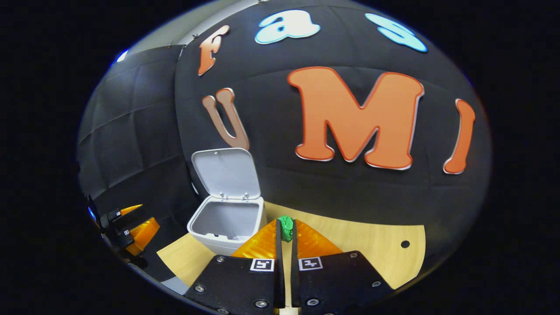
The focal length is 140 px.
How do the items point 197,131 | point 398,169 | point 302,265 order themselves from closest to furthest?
point 302,265 < point 398,169 < point 197,131

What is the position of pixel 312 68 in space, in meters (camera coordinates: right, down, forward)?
(0.082, -0.276, 0.290)

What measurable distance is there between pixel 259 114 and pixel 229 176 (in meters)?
0.25

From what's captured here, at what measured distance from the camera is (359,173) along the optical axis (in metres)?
0.39

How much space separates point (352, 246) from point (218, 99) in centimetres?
84.2

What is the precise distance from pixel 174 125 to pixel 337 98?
3.173 feet

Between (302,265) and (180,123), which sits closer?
(302,265)

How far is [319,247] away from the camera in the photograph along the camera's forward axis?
0.269 feet

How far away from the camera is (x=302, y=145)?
439mm

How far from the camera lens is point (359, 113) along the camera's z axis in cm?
29.5

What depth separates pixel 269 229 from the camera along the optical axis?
0.378ft

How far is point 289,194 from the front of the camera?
1.998ft

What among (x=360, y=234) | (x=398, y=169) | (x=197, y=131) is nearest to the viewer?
(x=398, y=169)

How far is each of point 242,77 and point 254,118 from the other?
18.3cm

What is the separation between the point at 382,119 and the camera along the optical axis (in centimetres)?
27.1

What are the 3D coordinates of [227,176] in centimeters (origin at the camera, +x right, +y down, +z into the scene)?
(-15.8, 4.9, 40.2)

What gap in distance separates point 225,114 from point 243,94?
0.14 meters

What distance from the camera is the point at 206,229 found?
371mm

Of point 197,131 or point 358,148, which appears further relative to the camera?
point 197,131

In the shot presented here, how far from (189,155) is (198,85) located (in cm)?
52.1

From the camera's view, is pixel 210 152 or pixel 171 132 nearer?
pixel 210 152

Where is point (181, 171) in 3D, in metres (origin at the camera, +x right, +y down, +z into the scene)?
(-0.683, 0.079, 0.812)

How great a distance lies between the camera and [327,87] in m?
0.30
